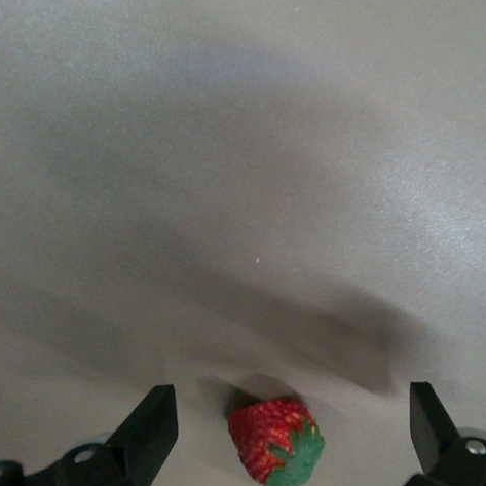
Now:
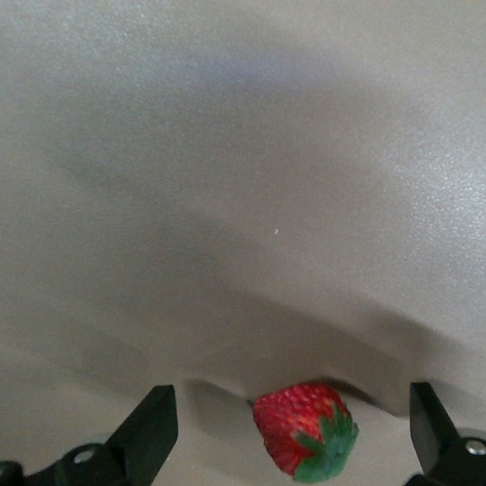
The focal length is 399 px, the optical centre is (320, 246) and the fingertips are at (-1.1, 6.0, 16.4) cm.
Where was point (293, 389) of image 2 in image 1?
[267, 404]
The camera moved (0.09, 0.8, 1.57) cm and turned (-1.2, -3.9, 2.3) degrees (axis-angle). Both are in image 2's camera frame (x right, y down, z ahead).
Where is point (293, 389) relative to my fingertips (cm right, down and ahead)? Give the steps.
Same point in image 1: (267, 404)
Lens distortion: small
Corrected for the turn = (267, 404) rotated by (1.2, 3.9, -2.3) degrees = (301, 395)
Disparity in x = 301 - 293 = 8 px, too small to triangulate
Depth ≈ 14.0 cm
Right of the camera = (x - centre x) · depth / focal length = (293 - 320) · 14.0 / 399 = -0.9 cm
Down from the camera = (y - centre y) · depth / focal length = (389 - 246) · 14.0 / 399 = 5.0 cm
From the fingertips = (right, down, depth) - fingertips = (-0.9, 5.0, 14.0) - (-1.1, 6.0, 16.4) = (0.2, -1.0, -2.4) cm
Between the fingers? maybe
